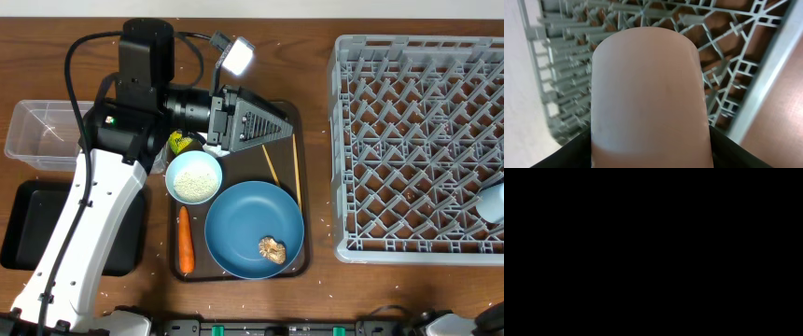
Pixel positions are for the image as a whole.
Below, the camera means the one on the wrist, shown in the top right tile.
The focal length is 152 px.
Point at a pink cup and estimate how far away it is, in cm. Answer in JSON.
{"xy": [649, 94], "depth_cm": 6.8}
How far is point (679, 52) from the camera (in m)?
0.078
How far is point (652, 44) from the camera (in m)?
0.074
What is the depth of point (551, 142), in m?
0.666
